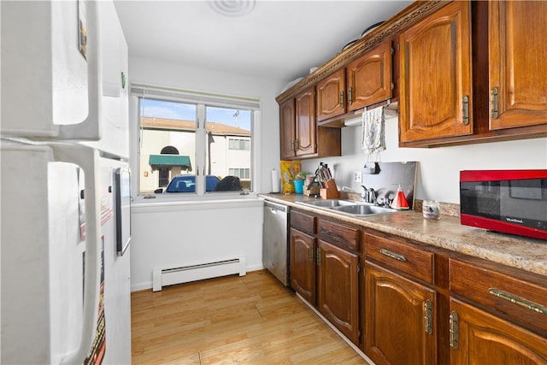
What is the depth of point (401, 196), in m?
1.793
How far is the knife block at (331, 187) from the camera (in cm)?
253.1
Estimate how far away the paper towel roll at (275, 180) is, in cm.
312.7
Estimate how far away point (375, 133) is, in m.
1.785
